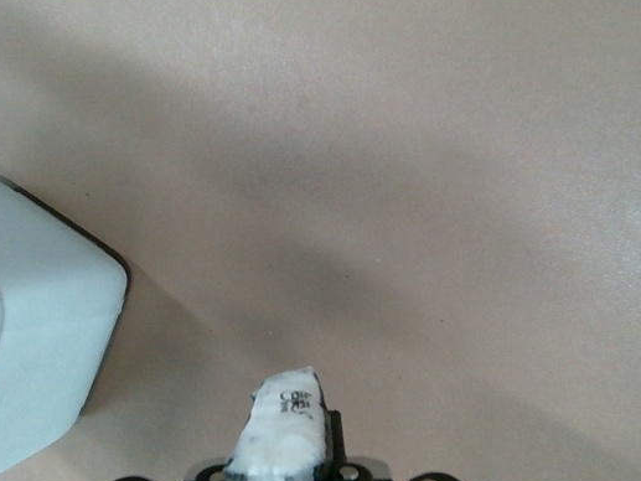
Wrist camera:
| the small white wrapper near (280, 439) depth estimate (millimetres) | 111 |
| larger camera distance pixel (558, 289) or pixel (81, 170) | pixel (81, 170) |
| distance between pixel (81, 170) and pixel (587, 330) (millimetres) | 307 |
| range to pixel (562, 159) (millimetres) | 217 |
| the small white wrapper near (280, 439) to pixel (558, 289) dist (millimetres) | 166 |
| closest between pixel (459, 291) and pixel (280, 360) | pixel (459, 291) |
